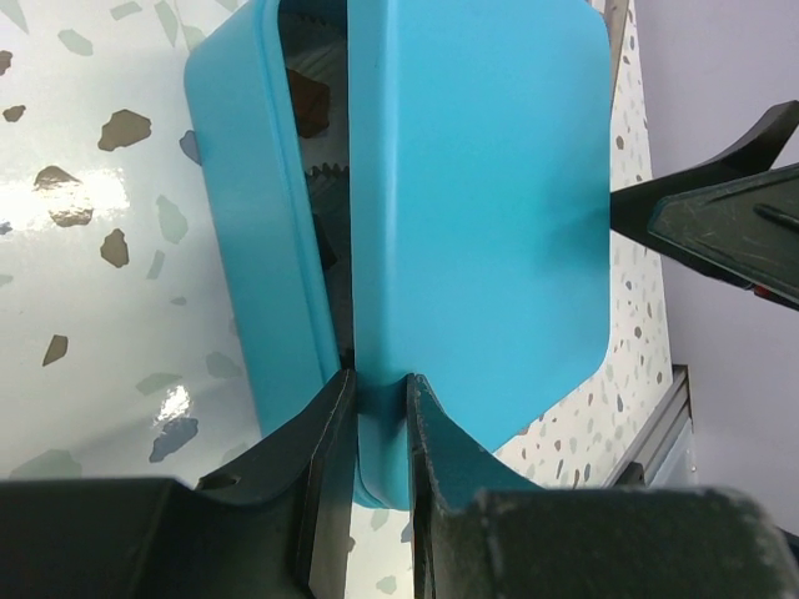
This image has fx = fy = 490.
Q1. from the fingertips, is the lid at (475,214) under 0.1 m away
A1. Yes.

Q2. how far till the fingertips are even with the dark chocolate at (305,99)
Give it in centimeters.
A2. 11.6

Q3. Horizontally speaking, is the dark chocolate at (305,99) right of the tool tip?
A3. No.

